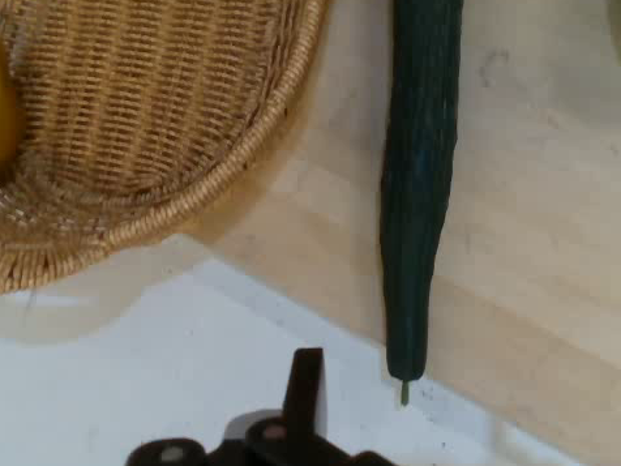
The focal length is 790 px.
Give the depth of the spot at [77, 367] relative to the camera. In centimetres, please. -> 44.7
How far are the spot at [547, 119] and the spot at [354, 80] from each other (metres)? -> 0.108
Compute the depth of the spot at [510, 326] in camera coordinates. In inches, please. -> 15.3
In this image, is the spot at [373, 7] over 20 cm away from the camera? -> yes
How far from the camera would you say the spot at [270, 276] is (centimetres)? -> 42.8
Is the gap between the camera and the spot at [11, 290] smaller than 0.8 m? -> yes
